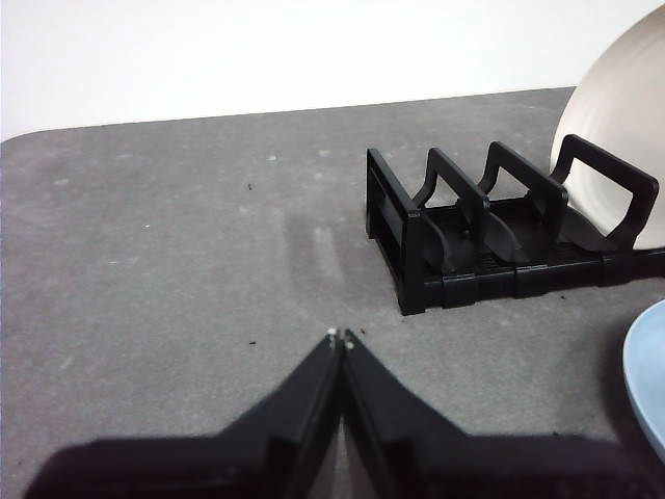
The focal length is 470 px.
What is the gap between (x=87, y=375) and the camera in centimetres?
28.6

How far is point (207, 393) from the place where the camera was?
0.272 meters

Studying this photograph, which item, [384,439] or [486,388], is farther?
[486,388]

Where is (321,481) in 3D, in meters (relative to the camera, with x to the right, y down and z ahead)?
(-0.004, 0.048, 0.098)

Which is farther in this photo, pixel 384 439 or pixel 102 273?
pixel 102 273

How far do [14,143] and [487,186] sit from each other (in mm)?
641

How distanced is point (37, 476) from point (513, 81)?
81.6 cm

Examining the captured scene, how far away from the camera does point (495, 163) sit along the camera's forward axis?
1.287ft

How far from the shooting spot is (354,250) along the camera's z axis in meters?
0.398

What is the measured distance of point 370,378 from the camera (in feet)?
0.324

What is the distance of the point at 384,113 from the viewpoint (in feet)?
2.360

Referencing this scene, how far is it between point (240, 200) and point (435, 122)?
0.335 metres

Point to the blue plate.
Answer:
[650, 364]

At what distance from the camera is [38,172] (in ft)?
1.861

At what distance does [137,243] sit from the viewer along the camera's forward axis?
41.6 centimetres

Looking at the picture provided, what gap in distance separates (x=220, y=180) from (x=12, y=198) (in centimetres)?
21.8

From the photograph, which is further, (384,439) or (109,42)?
(109,42)

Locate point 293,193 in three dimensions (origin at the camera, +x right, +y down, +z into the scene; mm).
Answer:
(-49, -59, 493)
